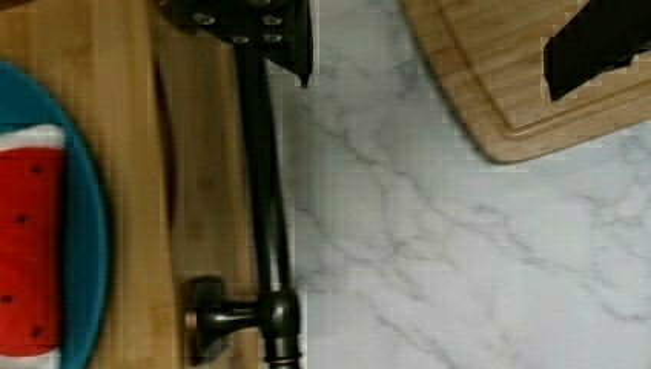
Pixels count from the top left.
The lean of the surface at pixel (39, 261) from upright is 1 degree.
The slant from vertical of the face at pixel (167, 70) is 5 degrees.
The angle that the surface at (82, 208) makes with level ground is 23 degrees.
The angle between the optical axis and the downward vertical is 13 degrees.
